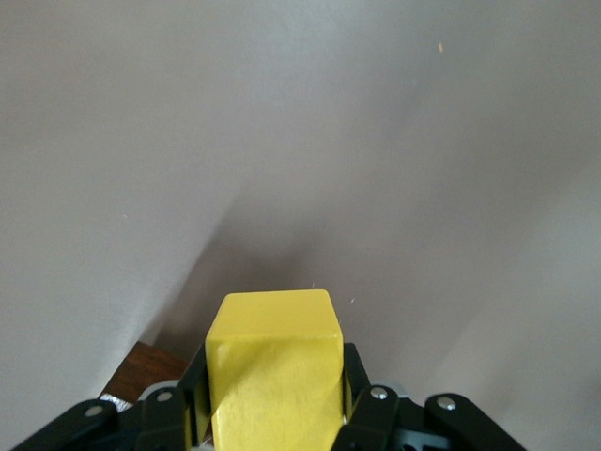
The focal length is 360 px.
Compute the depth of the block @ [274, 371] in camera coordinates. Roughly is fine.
Approximately 13 centimetres
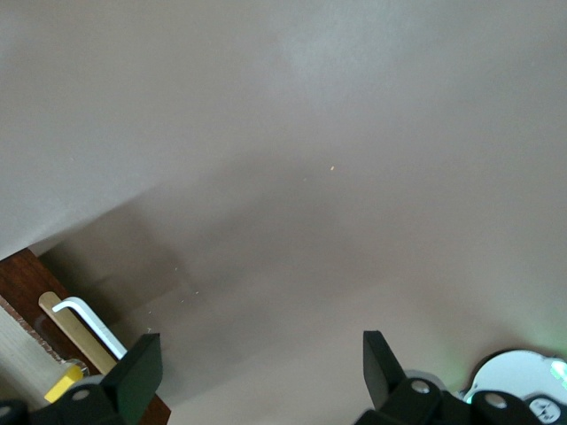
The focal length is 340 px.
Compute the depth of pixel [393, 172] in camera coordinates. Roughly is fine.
Approximately 53 centimetres
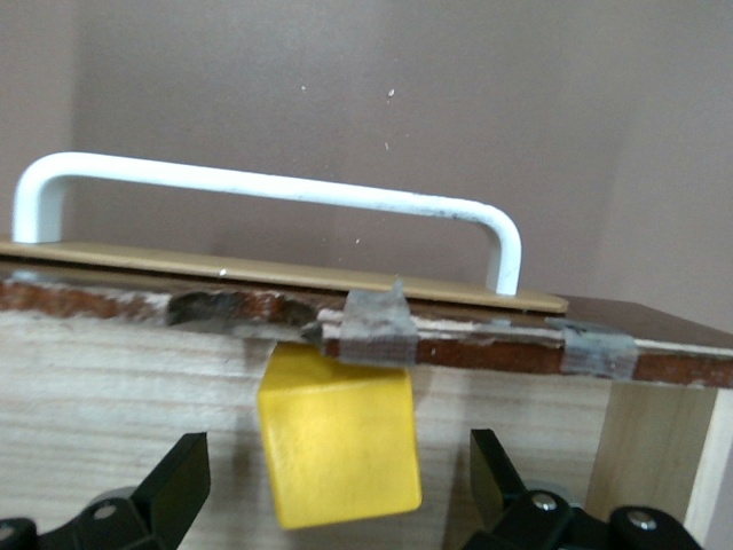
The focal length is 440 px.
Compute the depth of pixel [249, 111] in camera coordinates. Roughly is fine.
Approximately 28 centimetres
